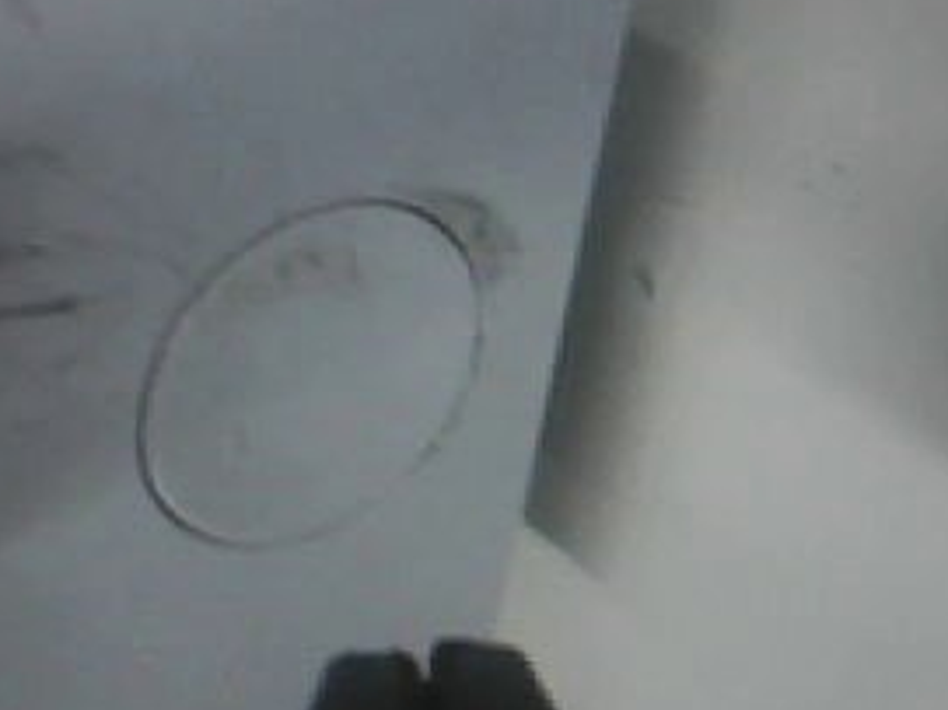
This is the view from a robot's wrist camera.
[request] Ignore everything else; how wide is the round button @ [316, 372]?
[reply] 35 mm
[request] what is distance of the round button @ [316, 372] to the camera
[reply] 155 mm
